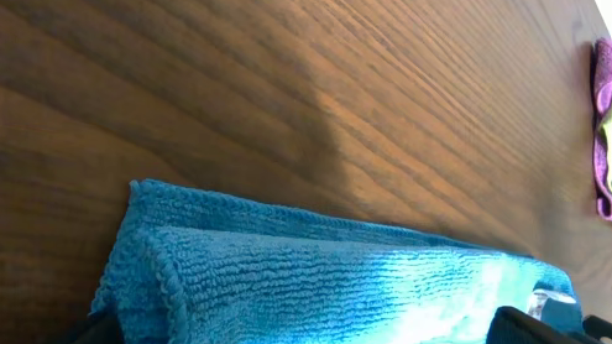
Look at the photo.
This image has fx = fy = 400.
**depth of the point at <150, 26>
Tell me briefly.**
Somewhere near 4.3 inches.

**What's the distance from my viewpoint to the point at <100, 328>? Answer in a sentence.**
I'd say 3.3 inches.

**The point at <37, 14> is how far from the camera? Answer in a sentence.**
Its depth is about 3.6 inches.

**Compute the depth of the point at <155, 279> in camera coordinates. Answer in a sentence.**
Its depth is about 3.3 inches.

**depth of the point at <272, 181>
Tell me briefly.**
Looks like 5.4 inches.

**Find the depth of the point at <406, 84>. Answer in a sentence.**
It's roughly 7.8 inches from the lens.

